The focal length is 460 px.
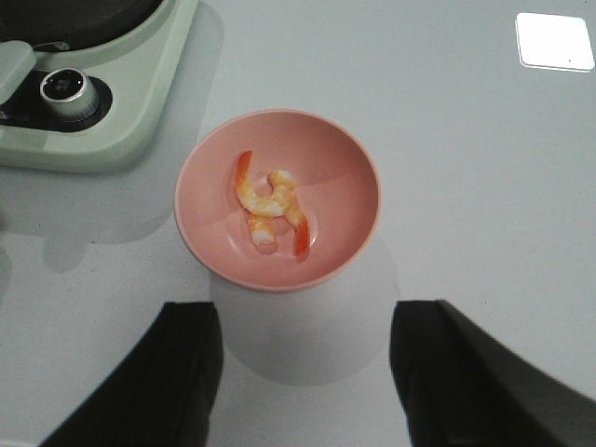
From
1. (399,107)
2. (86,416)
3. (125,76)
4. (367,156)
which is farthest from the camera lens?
(399,107)

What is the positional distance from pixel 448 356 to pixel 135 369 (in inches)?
2.42

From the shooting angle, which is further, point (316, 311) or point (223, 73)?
point (223, 73)

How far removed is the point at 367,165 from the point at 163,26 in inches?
7.87

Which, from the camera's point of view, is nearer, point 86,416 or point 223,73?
point 86,416

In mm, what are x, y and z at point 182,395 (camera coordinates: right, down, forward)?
(-20, 32, 82)

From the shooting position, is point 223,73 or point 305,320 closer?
point 305,320

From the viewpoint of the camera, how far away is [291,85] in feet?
1.376

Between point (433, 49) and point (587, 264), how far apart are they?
0.232m

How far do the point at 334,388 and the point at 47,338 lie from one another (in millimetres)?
197

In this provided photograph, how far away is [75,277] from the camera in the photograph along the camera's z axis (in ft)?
1.103

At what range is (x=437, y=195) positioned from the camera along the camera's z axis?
1.197 ft

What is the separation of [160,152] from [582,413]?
361 millimetres

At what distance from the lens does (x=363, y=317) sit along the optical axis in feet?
1.054

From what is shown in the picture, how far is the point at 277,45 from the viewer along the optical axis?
1.451 ft

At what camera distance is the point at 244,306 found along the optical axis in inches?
12.82

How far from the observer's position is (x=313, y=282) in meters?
0.271

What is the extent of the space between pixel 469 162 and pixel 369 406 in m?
0.209

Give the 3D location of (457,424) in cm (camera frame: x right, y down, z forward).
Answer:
(2.7, 3.5, 7.7)

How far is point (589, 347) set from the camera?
0.310 metres

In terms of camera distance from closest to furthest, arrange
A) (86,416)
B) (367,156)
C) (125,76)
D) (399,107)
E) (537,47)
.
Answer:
(86,416) → (367,156) → (125,76) → (399,107) → (537,47)

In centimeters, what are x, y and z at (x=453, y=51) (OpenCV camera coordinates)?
(14.9, -15.2, 43.7)

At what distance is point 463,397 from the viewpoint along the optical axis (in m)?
0.082
